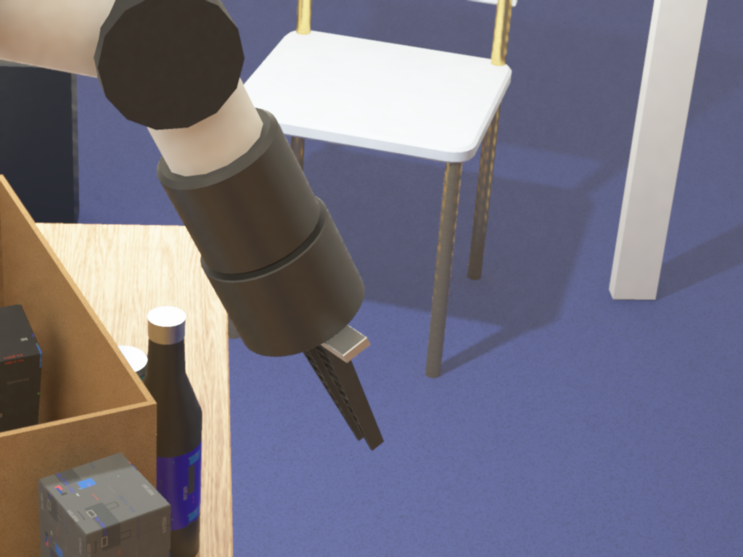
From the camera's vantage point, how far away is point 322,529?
105.09 inches

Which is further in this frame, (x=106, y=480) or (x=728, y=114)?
(x=728, y=114)

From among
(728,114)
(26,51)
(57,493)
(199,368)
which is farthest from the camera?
(728,114)

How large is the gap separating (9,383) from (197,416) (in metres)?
0.168

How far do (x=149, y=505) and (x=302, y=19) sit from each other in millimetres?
2142

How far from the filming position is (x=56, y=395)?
1500mm

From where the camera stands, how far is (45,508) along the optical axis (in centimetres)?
119.7

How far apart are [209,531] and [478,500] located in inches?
52.16

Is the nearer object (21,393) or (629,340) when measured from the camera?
(21,393)

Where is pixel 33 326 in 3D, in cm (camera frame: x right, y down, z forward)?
(-30.5, 4.3, 153.2)

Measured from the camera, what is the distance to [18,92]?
3.233 m

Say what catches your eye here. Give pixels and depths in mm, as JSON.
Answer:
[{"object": "bottle", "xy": [175, 428], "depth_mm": 1368}]

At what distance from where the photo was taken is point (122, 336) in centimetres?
174.7

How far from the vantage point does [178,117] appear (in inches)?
32.86

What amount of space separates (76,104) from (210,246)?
2562 mm

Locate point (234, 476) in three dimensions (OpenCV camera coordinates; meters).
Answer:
(-0.225, 0.323, 2.774)

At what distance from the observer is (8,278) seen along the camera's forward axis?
5.204ft

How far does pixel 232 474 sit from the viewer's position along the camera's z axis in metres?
2.777
